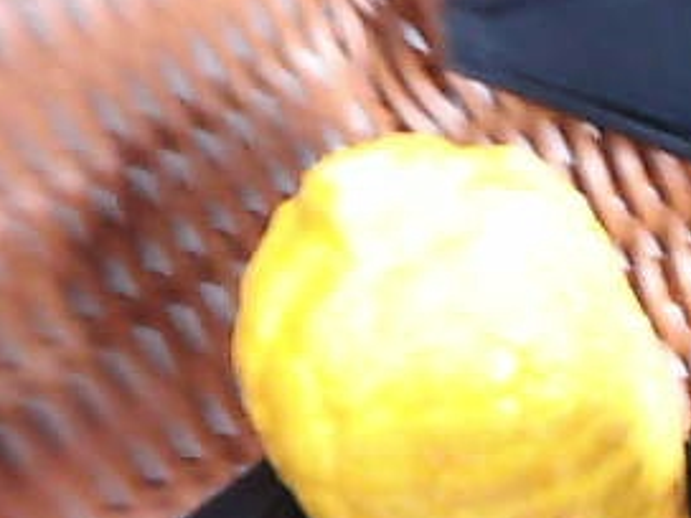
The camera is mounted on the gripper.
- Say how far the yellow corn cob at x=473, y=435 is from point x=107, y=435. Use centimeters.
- Close to 8.2 centimeters.
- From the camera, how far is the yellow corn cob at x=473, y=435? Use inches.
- Around 5.2 inches.
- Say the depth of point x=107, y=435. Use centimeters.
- About 19.5 centimeters from the camera.
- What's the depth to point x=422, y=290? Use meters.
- Roughly 0.134 meters.
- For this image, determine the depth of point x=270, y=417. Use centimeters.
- 14.0 centimeters from the camera.
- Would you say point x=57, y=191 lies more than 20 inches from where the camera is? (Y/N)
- N.
